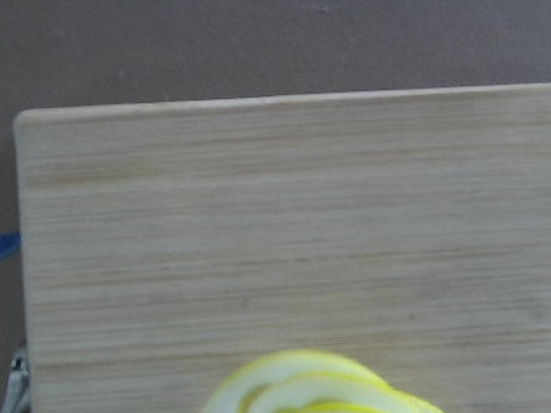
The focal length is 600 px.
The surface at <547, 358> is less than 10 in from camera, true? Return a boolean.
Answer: true
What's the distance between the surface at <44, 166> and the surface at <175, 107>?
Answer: 1.4 in
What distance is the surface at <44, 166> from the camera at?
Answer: 6.0 in
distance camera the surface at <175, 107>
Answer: 6.0 in
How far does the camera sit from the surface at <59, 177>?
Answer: 6.0 in
